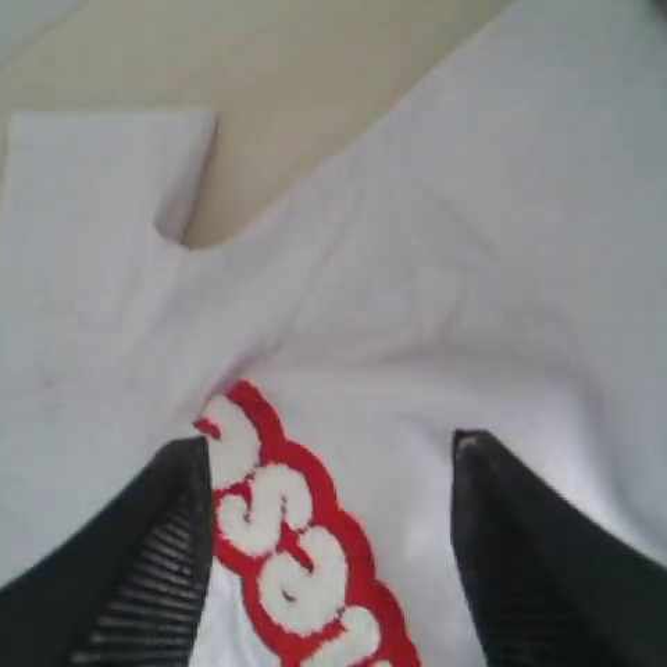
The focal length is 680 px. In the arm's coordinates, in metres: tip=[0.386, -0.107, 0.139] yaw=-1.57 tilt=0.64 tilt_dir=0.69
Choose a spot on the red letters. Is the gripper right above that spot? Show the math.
Red letters: pixel (296, 555)
Going straight down, the gripper lands at: (501, 431)
Error right in the image: about -0.086 m
Error up in the image: about -0.054 m
Image right, in the arm's axes = (cos(yaw), sin(yaw)) = (cos(-1.57), sin(-1.57)) = (0.001, -1.000)
Image up, in the arm's axes = (-sin(yaw), cos(yaw)) = (1.000, 0.001)
Move = error right * image right + error up * image up = -0.086 * (0.001, -1.000) + (-0.054) * (1.000, 0.001) = (-0.054, 0.086) m
Target = tip + move = (0.386, -0.107) + (-0.054, 0.086) = (0.332, -0.021) m
Distance to move = sqrt((-0.054)^2 + 0.086^2) = 0.102 m
Lined up (within 0.02 m)? 0.102 >= 0.02, so no
